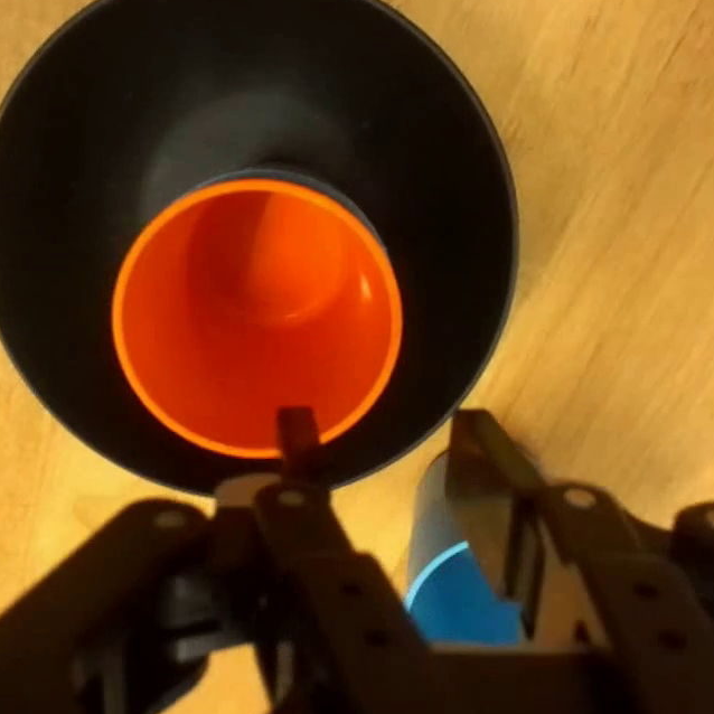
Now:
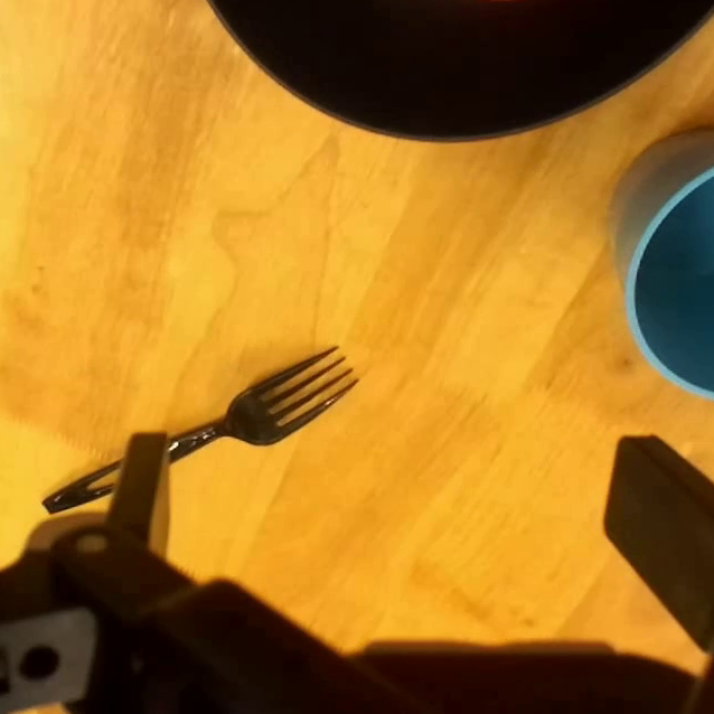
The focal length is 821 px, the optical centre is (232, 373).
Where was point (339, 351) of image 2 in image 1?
hidden
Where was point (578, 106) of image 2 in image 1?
[352, 479]
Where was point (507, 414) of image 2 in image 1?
hidden
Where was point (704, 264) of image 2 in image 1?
hidden
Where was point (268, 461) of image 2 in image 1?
hidden
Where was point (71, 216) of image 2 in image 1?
out of view
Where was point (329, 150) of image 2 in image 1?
hidden
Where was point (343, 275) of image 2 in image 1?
hidden
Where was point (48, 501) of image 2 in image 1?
out of view
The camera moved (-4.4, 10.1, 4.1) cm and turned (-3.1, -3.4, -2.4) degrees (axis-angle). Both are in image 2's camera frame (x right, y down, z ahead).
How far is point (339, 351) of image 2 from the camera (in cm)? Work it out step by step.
Match in image 1: hidden, so can't triangulate
Depth by eye: about 36.1 cm
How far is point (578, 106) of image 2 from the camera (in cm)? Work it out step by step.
Match in image 1: (352, 479)
Lens distortion: small
Without the rotation = (352, 479) rotated by (3.1, 3.4, 2.4) degrees = (398, 441)
Disparity in y = 441 - 106 = 335 px
Pixels from centre = 441 - 373 = 68 px
Depth = (focal length * move down - pixels from centre * move ahead) / disparity = (821 * 10.1 - 68 * 4.1) / 335 = (8292.1 - 278.8) / 335 = 8013.3 / 335 = 23.9 cm
